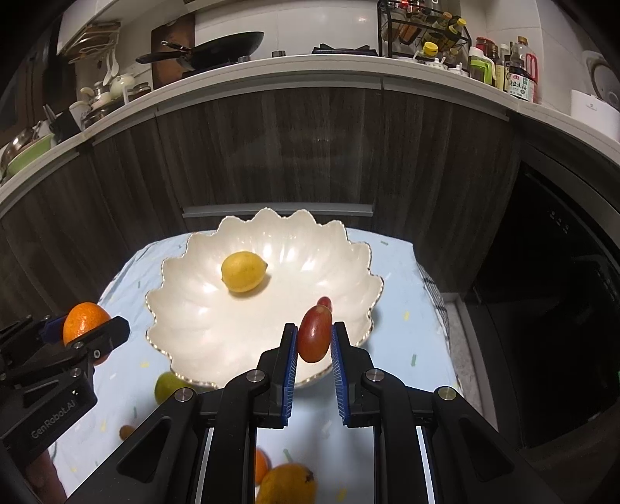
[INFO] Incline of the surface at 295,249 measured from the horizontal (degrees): 44
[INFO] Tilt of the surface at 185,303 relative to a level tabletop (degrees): 52
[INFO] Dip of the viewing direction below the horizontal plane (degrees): 39
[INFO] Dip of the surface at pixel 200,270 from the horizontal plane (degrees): 56
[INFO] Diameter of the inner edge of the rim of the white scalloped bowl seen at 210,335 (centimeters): 26.5
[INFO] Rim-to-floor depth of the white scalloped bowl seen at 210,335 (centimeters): 6.4
